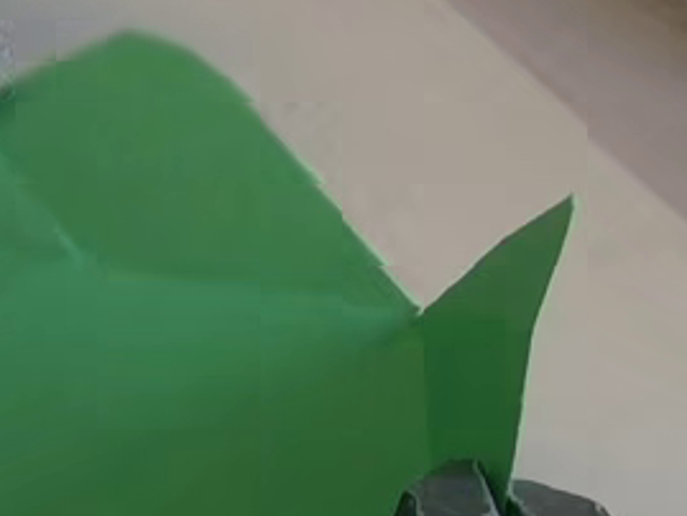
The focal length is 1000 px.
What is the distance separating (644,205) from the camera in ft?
0.878

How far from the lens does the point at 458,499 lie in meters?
0.080

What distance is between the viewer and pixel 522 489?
0.279 ft

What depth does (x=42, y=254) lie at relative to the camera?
0.168 m

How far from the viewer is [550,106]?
0.293 meters

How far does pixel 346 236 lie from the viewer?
191 mm
